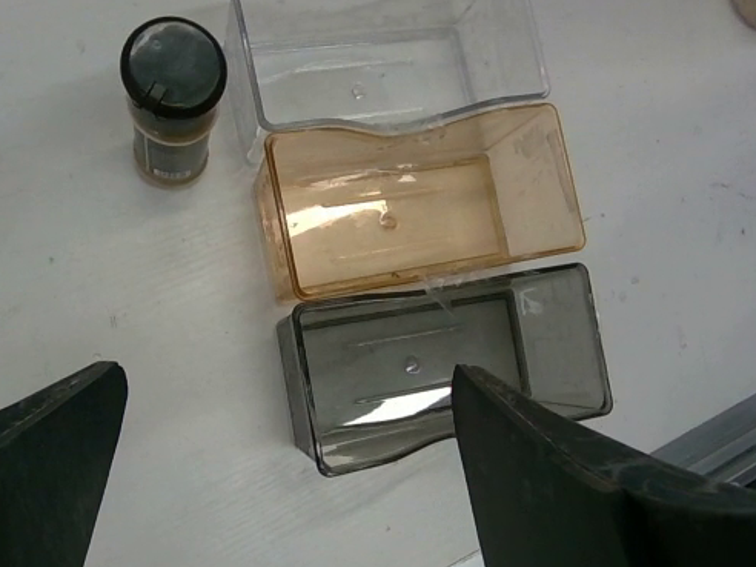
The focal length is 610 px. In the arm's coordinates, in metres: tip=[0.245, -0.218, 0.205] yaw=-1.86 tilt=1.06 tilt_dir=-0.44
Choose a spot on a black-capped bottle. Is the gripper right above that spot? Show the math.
Black-capped bottle: at (174, 120)
Where the gripper would land: (208, 390)
Offset right in the picture ≈ -0.027 m
Offset up in the picture ≈ 0.102 m
Picture right, in the arm's axes = (cos(yaw), sin(yaw)) = (cos(-1.86), sin(-1.86)) = (-0.285, -0.958)
Picture up, in the arm's axes = (-sin(yaw), cos(yaw)) = (0.958, -0.285)
Move = offset right × picture right + offset up × picture up = -0.027 × (-0.285, -0.958) + 0.102 × (0.958, -0.285) = (0.105, -0.003) m
Goal = tip + move = (0.245, -0.218) + (0.105, -0.003) = (0.350, -0.221) m
Length of the move = √(0.105² + (-0.003)²) = 0.105 m
Lined up (within 0.02 m)? 0.105 ≥ 0.02, so no
